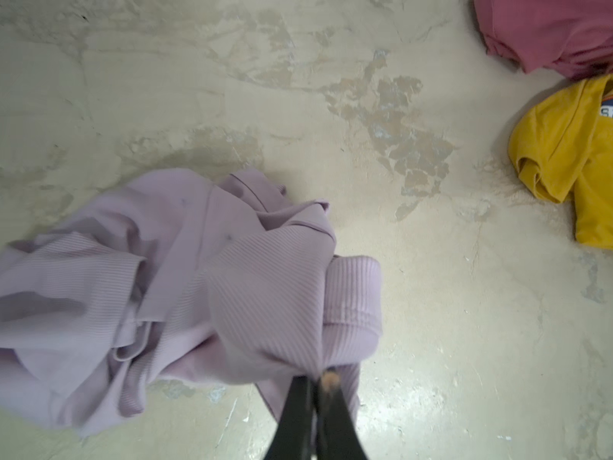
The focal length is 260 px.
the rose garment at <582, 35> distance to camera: 278 millimetres
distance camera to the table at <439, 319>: 268 millimetres
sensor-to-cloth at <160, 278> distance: 218 millimetres
